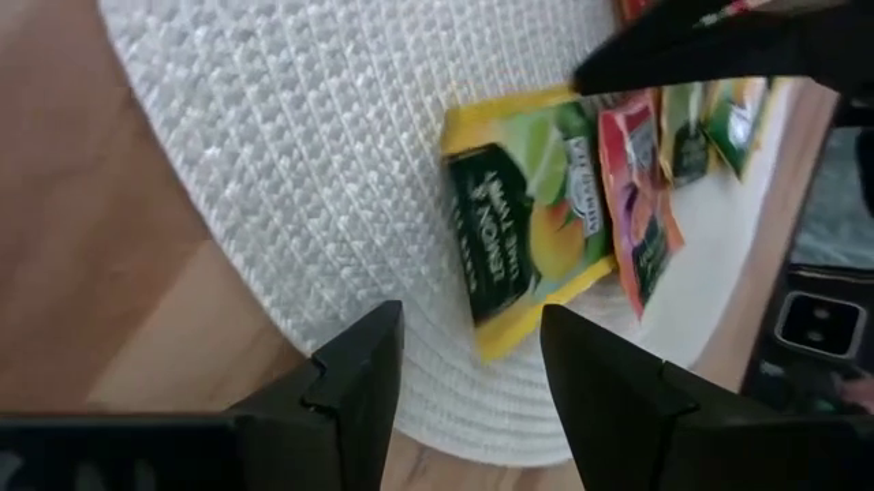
Q1. Answer right or left: which side of the gripper is the yellow-and-green lemon tea packet at (x=687, y=154) on in the image?
A1. right

Q2. Based on the image, should the gripper go right or left to line up with the passion fruit packet at (x=647, y=239)?
A2. right

Q3. Compared to the yellow-and-green lemon tea packet at (x=687, y=154), which way vertically is the passion fruit packet at (x=647, y=239) in the image, down or up?
A3. down

